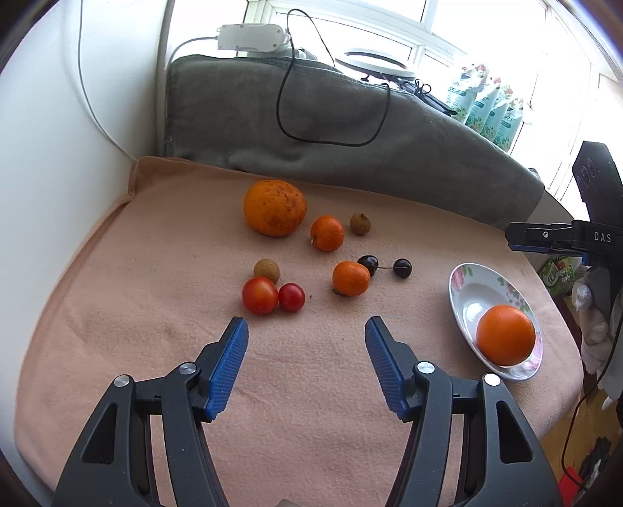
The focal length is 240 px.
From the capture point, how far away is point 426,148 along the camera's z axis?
1.050 feet

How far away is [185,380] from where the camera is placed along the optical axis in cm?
6.5

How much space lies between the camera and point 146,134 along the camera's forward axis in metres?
0.275

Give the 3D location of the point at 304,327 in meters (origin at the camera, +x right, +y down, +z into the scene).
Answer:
(-0.002, 0.059, 0.202)

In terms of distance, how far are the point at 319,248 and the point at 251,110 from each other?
0.225 m

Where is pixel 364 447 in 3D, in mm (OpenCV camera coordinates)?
(41, 135, 129)

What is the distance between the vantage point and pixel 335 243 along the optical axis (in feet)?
0.876

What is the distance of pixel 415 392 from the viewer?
0.066 meters

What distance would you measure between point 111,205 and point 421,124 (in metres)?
0.468

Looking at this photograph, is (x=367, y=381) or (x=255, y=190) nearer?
(x=367, y=381)

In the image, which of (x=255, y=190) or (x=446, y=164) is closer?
(x=255, y=190)

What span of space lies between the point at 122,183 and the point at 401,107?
16.79 inches

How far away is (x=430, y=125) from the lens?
29.8 cm

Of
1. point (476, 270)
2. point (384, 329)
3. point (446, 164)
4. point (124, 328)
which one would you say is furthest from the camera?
point (446, 164)

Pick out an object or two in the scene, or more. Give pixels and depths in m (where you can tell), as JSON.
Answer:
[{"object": "peach-coloured blanket", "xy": [155, 351], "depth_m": 0.151}, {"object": "black cable", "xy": [331, 142]}, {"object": "brown longan", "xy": [360, 224], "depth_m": 0.306}, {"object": "small mandarin", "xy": [327, 233], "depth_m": 0.262}, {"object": "grey blanket", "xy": [311, 128], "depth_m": 0.309}]

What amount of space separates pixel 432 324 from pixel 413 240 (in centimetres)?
15.0

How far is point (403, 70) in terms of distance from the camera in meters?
0.446

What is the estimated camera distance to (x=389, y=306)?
238 mm
